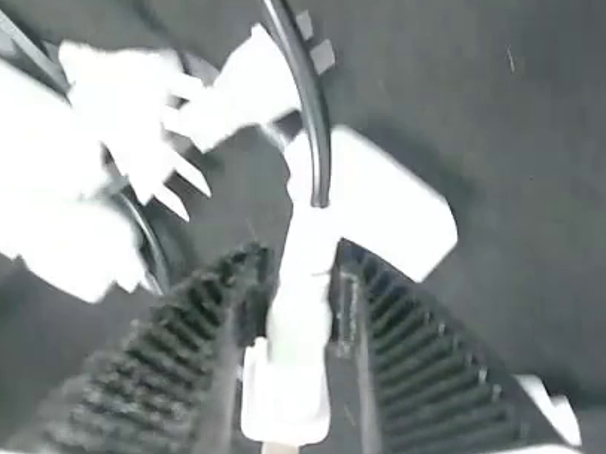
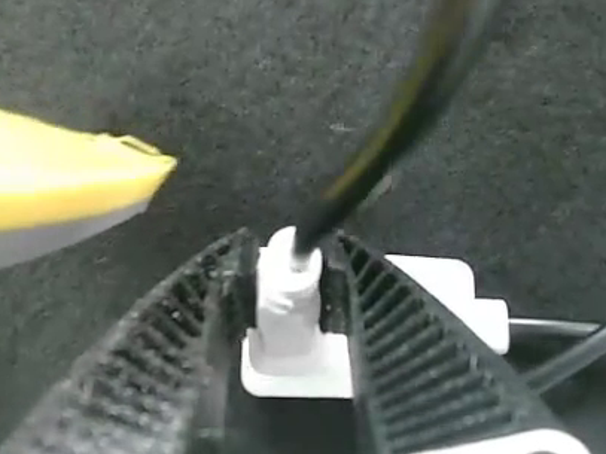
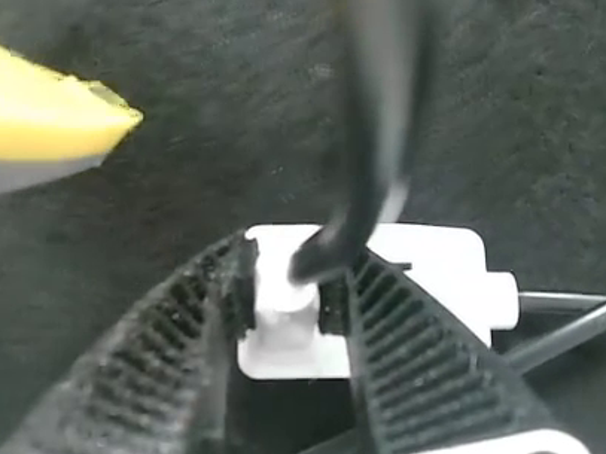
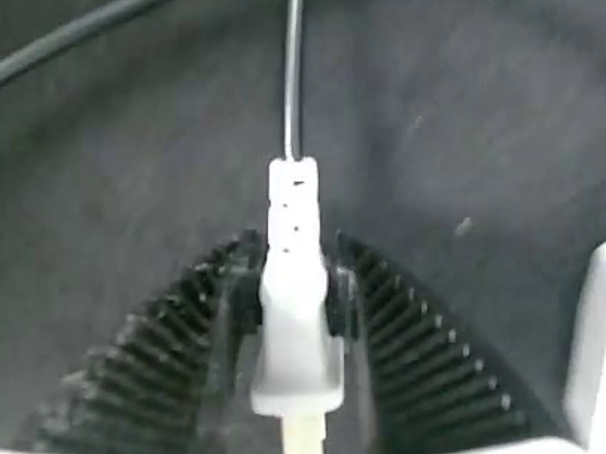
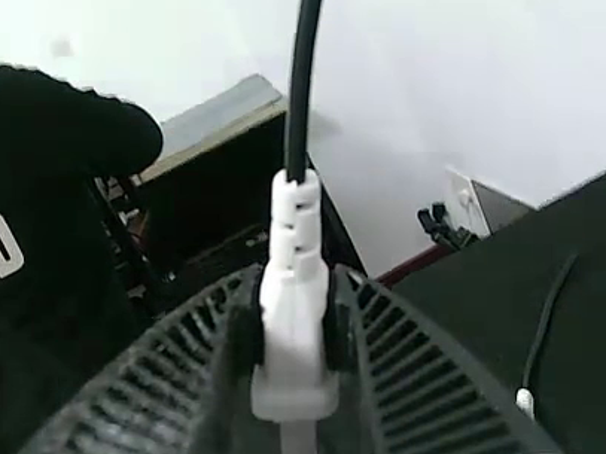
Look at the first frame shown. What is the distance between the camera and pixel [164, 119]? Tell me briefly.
The image puts pixel [164, 119] at a depth of 22.5 centimetres.
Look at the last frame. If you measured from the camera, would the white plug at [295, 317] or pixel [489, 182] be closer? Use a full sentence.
Comparing the white plug at [295, 317] with pixel [489, 182], the nearer to the camera is the white plug at [295, 317].
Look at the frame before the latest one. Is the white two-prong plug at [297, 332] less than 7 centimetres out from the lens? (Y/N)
N
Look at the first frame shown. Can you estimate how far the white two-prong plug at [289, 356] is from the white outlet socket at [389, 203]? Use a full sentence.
From the white outlet socket at [389, 203] to the white two-prong plug at [289, 356] it is 9.5 centimetres.
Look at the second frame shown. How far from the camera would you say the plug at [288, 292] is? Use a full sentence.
The image puts the plug at [288, 292] at a depth of 12.0 centimetres.
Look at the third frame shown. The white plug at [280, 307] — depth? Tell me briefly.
The white plug at [280, 307] sits 12.3 centimetres from the camera.
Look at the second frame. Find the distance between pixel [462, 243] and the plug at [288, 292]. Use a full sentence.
Measured point to point, pixel [462, 243] and the plug at [288, 292] are 5.6 centimetres apart.
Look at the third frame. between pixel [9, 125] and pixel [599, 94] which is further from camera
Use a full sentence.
Of pixel [9, 125] and pixel [599, 94], the one farther from the camera is pixel [599, 94].
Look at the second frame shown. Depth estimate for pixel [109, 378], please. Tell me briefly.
Pixel [109, 378] appears at a camera distance of 9.4 centimetres.
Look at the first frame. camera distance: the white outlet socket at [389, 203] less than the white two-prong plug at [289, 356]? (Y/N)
N
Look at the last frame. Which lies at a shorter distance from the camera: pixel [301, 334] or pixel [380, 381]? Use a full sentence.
Of pixel [301, 334] and pixel [380, 381], the lower depth value goes to pixel [380, 381].
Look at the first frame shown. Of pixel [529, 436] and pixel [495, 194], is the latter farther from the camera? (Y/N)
Y
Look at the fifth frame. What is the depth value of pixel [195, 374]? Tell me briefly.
The distance from the camera to pixel [195, 374] is 9.8 centimetres.
